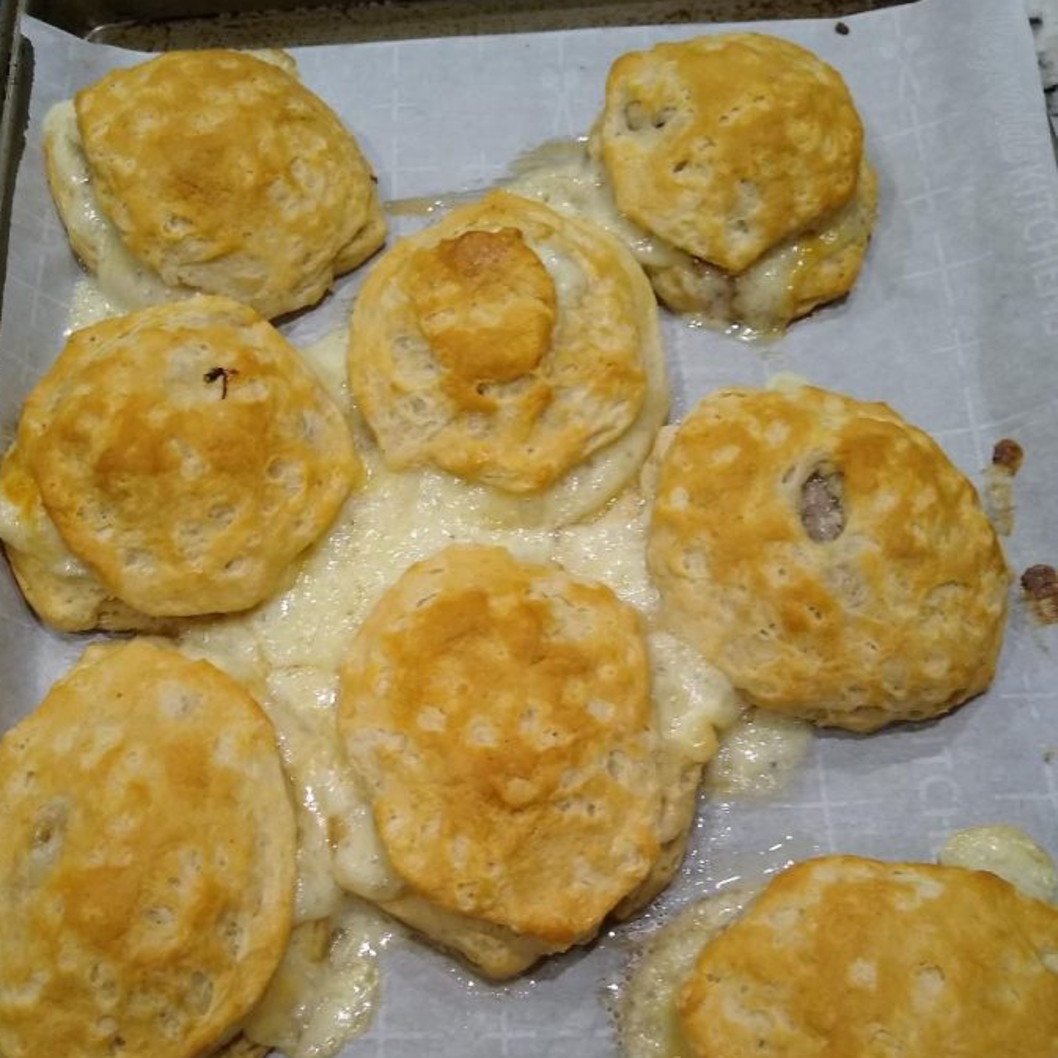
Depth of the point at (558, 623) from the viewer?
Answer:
41.4 centimeters
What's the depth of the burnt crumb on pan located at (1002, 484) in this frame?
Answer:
44.6 centimeters
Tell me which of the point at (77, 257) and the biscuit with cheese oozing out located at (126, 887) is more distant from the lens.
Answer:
The point at (77, 257)
